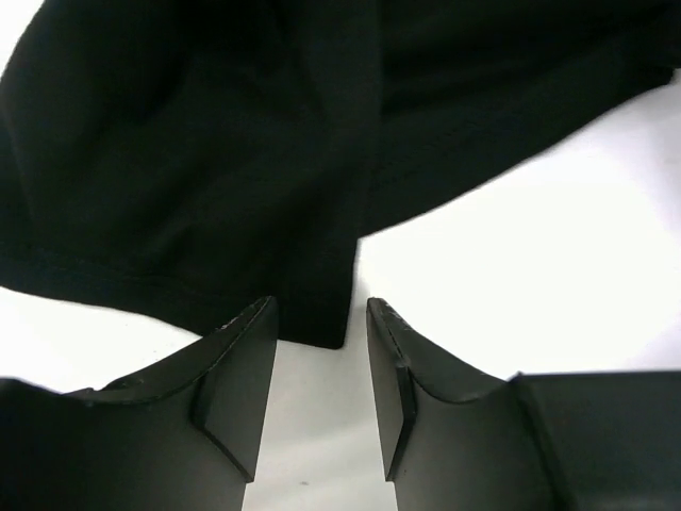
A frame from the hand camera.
estimated depth of the surface at 564,103 (millimetres) ... 146
sensor-to-surface at 421,128 distance (millimetres) ... 151
the surface at 463,334 range from camera (millimetres) ... 159
the surface at 486,25 camera distance (millimetres) ... 138
the surface at 279,257 camera distance (millimetres) ... 158
depth to the surface at 494,252 (millimetres) ... 155
the surface at 28,364 distance from lens (millimetres) ... 173
